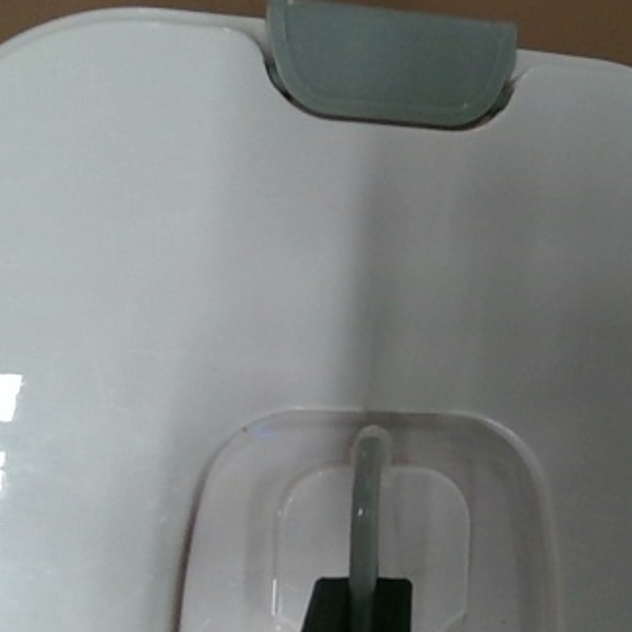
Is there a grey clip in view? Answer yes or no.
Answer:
Yes.
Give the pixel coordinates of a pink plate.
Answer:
Pink plate not visible.
